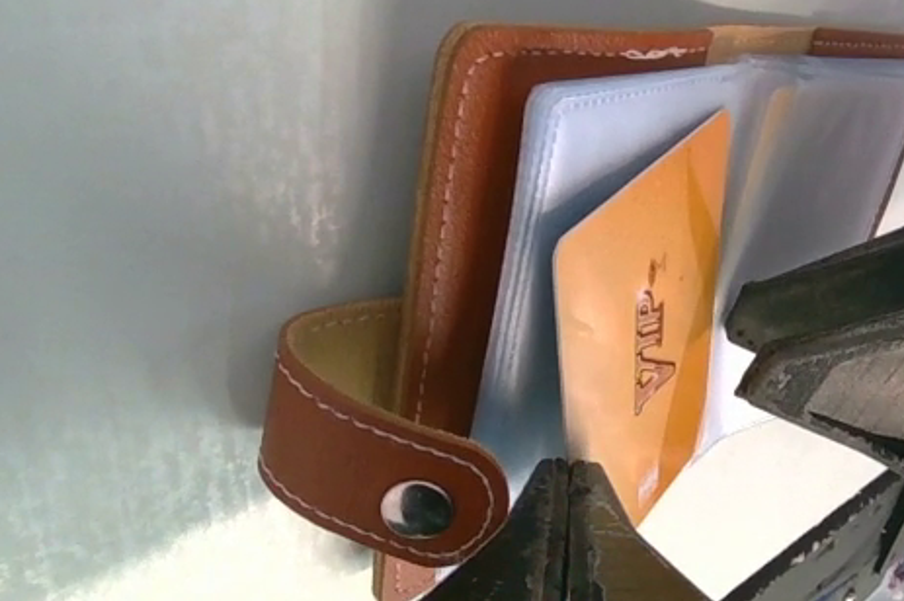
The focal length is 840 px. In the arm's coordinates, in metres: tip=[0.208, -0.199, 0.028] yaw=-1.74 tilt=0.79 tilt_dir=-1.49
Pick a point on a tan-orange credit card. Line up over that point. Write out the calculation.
Tan-orange credit card: pixel (633, 266)
Going straight down, the gripper lands at: (486, 415)
Offset right in the image ≈ 0.022 m
Offset up in the image ≈ 0.031 m
Image right, in the arm's axes = (cos(yaw), sin(yaw)) = (cos(-1.74), sin(-1.74)) = (-0.168, -0.986)
Image up, in the arm's axes = (-sin(yaw), cos(yaw)) = (0.986, -0.168)
Move = offset right × image right + offset up × image up = 0.022 × (-0.168, -0.986) + 0.031 × (0.986, -0.168) = (0.027, -0.027) m
New position = tip + move = (0.208, -0.199) + (0.027, -0.027) = (0.235, -0.226) m
Distance to move = √(0.027² + (-0.027)²) = 0.038 m
Lined up already (within 0.02 m)? 0.038 ≥ 0.02, so no
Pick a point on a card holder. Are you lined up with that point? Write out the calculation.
Card holder: pixel (369, 461)
Going straight down, the gripper lands at: (486, 415)
Offset right in the image ≈ -0.035 m
Offset up in the image ≈ 0.029 m (measured in the arm's xy plane; from this camera angle, the point appears below the landing spot)
Image right, in the arm's axes = (cos(yaw), sin(yaw)) = (cos(-1.74), sin(-1.74)) = (-0.168, -0.986)
Image up, in the arm's axes = (-sin(yaw), cos(yaw)) = (0.986, -0.168)
Move = offset right × image right + offset up × image up = -0.035 × (-0.168, -0.986) + 0.029 × (0.986, -0.168) = (0.034, 0.030) m
New position = tip + move = (0.208, -0.199) + (0.034, 0.030) = (0.242, -0.169) m
Distance to move = √(0.034² + 0.030²) = 0.045 m
Lined up (within 0.02 m)? 0.045 ≥ 0.02, so no
